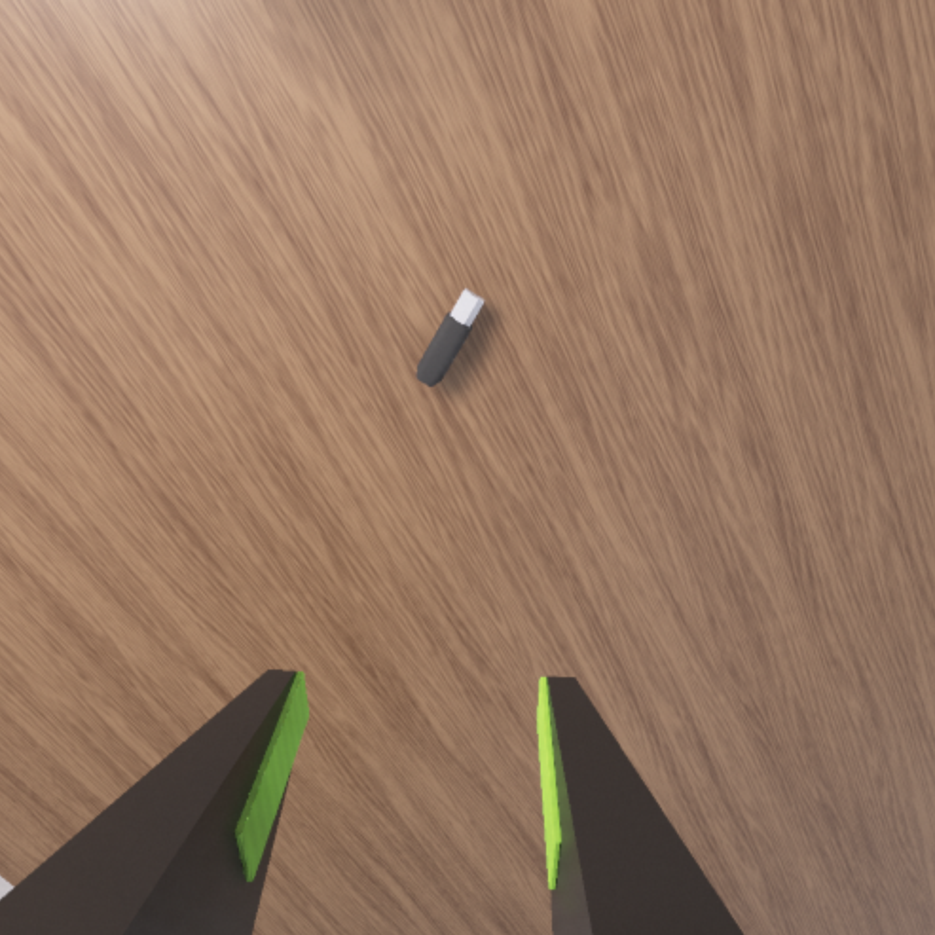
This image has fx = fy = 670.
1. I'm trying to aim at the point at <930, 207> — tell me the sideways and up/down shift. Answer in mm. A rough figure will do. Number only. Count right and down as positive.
[+222, -56]
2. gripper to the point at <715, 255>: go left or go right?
right
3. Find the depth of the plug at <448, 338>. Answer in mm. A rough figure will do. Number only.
348
